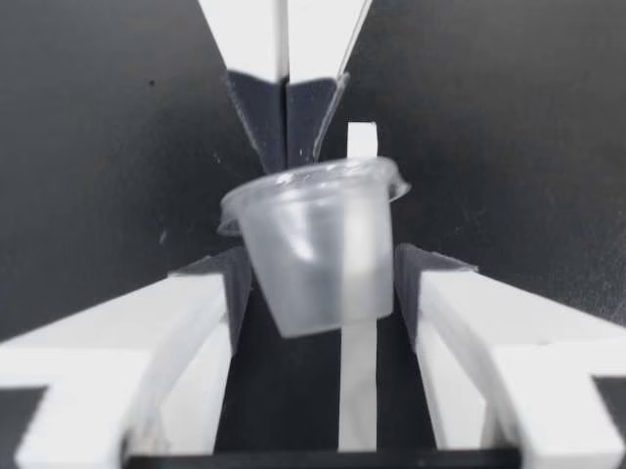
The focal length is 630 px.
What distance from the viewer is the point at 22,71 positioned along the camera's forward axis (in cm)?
18.9

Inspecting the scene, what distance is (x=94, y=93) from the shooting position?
0.185 m

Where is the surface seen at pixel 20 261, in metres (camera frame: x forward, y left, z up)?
(0.162, 0.081, -0.008)

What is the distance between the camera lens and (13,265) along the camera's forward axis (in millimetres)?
162

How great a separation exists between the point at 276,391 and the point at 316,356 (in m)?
0.013

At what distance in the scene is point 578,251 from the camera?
0.162 metres

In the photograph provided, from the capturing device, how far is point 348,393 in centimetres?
14.7

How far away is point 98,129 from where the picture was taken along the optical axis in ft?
0.589

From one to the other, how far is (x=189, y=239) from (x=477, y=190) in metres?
0.079

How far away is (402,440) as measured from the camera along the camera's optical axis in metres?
0.143

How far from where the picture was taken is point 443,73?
18.7 centimetres

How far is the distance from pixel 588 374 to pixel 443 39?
0.149 meters

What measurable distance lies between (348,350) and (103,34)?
0.126 metres

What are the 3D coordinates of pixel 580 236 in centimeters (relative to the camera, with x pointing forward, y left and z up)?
(16.4, -6.5, -0.2)

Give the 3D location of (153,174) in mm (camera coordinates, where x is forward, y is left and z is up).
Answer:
(173, 50, 16)

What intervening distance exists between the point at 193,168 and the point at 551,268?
99 millimetres

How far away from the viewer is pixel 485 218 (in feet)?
0.545

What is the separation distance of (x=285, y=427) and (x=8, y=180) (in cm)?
10.3
